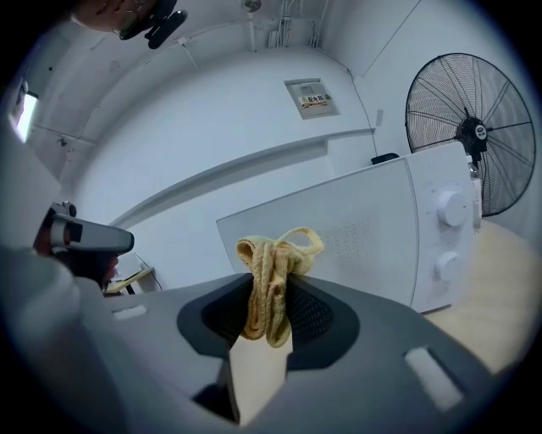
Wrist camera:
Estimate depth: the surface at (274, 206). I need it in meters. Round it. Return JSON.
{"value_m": 0.20}
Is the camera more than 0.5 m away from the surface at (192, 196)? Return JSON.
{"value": true}
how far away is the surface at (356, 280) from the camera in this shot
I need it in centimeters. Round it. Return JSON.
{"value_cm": 15}
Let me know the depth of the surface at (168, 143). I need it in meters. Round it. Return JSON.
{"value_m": 1.02}
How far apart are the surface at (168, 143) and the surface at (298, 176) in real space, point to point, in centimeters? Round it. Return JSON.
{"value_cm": 139}
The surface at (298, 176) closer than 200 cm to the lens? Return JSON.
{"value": true}
